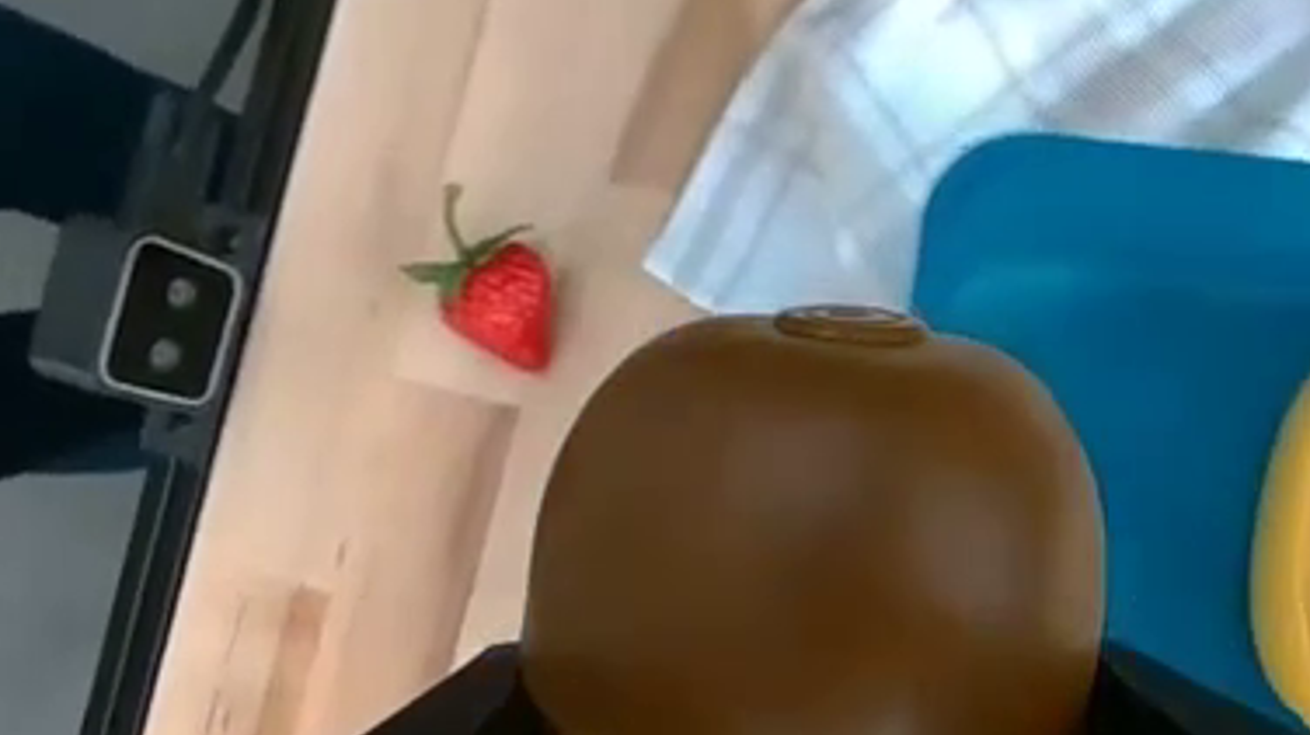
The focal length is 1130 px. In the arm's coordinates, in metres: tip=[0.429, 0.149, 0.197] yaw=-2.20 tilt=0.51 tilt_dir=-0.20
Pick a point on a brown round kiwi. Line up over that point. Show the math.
Brown round kiwi: at (817, 708)
Going straight down, the gripper lands at: (820, 694)
Error right in the image ≈ 0.004 m
Error up in the image ≈ 0.000 m
Image right, in the arm's axes = (cos(yaw), sin(yaw)) = (cos(-2.20), sin(-2.20)) = (-0.589, -0.808)
Image up, in the arm's axes = (-sin(yaw), cos(yaw)) = (0.808, -0.589)
Move = error right · image right + error up · image up = 0.004 · (-0.589, -0.808) + 0.000 · (0.808, -0.589) = (-0.002, -0.003) m
Target = tip + move = (0.429, 0.149) + (-0.002, -0.003) = (0.427, 0.146) m
Distance to move = √((-0.002)² + (-0.003)²) = 0.004 m
Lined up already (within 0.02 m)? 0.004 < 0.02, so yes
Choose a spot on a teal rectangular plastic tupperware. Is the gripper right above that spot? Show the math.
Teal rectangular plastic tupperware: at (1161, 395)
Going straight down, the gripper lands at: (820, 694)
Error right in the image ≈ 0.060 m
Error up in the image ≈ 0.062 m
Image right, in the arm's axes = (cos(yaw), sin(yaw)) = (cos(-2.20), sin(-2.20)) = (-0.589, -0.808)
Image up, in the arm's axes = (-sin(yaw), cos(yaw)) = (0.808, -0.589)
Move = error right · image right + error up · image up = 0.060 · (-0.589, -0.808) + 0.062 · (0.808, -0.589) = (0.015, -0.085) m
Target = tip + move = (0.429, 0.149) + (0.015, -0.085) = (0.444, 0.064) m
Distance to move = √(0.015² + (-0.085)²) = 0.086 m
Lined up (within 0.02 m)? 0.086 ≥ 0.02, so no
